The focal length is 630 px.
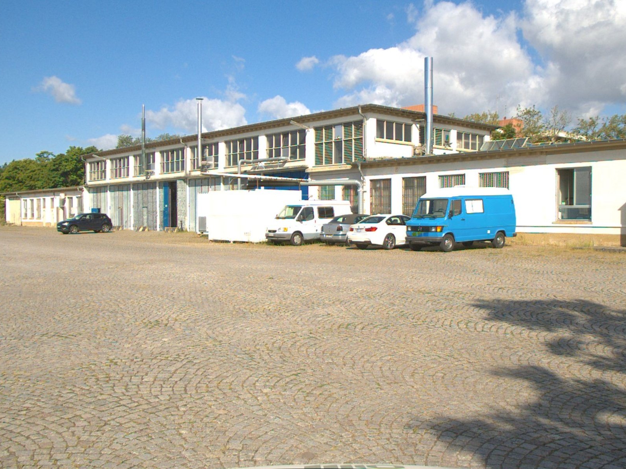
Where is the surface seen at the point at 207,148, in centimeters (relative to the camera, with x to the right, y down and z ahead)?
(-822, -636, 4923)

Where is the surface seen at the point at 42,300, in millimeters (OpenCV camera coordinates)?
(-4684, 1093, 11001)

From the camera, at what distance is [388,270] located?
16454 millimetres

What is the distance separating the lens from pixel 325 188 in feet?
130

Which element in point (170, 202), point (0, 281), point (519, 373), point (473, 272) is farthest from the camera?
point (170, 202)

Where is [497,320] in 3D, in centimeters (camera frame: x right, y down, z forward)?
(279, 124, 952)

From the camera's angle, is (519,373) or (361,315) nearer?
(519,373)

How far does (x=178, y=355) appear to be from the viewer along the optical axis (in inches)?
275

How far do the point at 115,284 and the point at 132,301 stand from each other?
2.78 meters

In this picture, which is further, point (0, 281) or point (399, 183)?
point (399, 183)

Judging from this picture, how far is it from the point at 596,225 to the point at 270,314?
67.7ft

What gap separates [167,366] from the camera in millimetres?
6530

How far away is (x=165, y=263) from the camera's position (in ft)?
62.7

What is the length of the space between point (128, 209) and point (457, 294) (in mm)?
51542

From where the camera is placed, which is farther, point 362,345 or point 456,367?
point 362,345

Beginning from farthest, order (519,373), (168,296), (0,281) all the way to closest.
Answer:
(0,281) → (168,296) → (519,373)

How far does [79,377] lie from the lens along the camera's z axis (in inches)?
233

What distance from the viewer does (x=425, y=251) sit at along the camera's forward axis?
78.7ft

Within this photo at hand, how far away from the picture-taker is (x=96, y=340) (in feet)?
25.4

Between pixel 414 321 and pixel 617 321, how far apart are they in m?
3.18

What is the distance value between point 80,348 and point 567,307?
7.90m

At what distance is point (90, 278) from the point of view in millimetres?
14502

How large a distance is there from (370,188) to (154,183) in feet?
86.9
